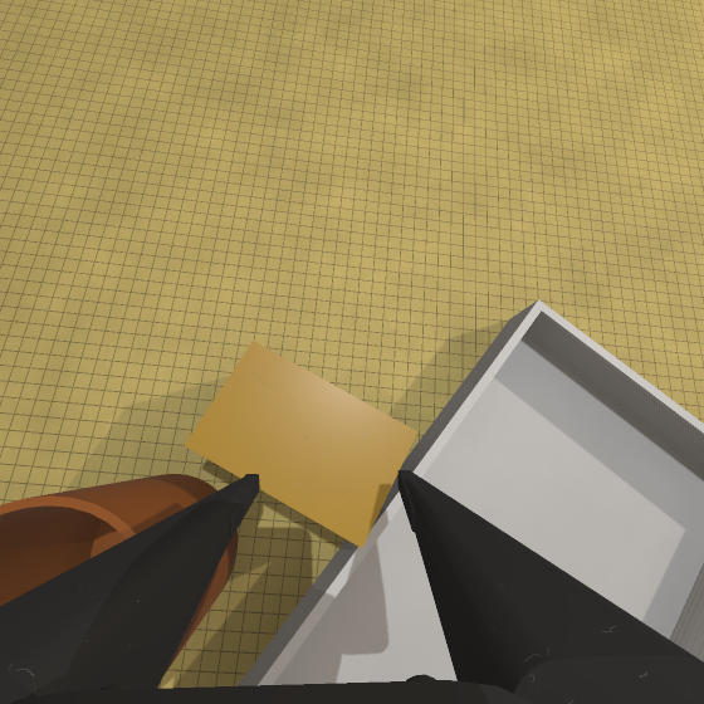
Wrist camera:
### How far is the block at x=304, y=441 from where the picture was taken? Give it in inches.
Approximately 6.9 inches

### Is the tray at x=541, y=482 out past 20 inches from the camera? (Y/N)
N

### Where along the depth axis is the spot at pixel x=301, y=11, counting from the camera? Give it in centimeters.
Approximately 32.5 centimeters

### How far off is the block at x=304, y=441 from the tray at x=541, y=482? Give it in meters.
Approximately 0.161 meters

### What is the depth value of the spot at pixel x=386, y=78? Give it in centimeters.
Approximately 31.3 centimeters

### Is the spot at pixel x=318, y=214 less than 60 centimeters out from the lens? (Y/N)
Y

